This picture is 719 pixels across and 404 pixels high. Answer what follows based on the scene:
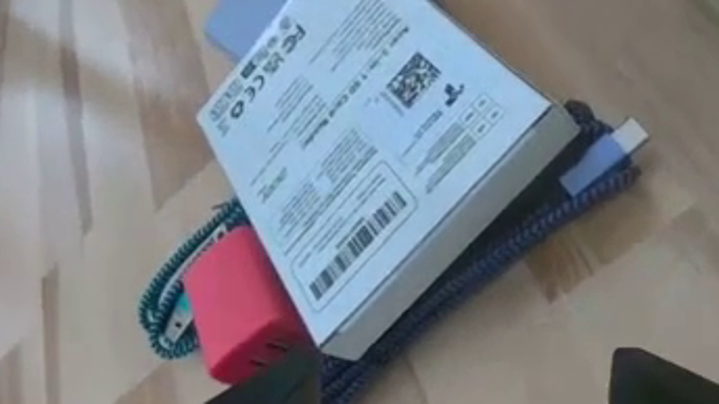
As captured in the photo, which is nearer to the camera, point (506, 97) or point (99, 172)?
point (506, 97)

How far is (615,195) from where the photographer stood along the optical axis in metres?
0.176

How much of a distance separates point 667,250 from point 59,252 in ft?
0.976

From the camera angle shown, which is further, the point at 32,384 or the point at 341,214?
the point at 32,384

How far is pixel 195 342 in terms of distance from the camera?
247 millimetres

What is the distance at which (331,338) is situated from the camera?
172 mm

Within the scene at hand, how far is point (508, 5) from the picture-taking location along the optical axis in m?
0.228

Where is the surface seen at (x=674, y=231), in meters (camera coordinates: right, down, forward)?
(0.078, 0.007, 0.163)

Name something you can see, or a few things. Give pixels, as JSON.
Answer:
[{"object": "blue cable", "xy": [538, 218]}]

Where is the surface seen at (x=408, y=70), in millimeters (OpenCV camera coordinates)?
(14, -35, 187)

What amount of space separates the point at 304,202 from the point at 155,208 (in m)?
0.141

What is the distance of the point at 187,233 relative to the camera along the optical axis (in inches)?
11.43

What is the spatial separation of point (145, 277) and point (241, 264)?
0.107m

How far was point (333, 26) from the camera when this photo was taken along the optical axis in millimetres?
215

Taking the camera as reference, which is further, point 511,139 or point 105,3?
point 105,3

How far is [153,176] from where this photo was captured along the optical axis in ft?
1.067

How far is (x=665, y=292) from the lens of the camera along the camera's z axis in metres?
0.158

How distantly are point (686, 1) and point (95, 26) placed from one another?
359 mm
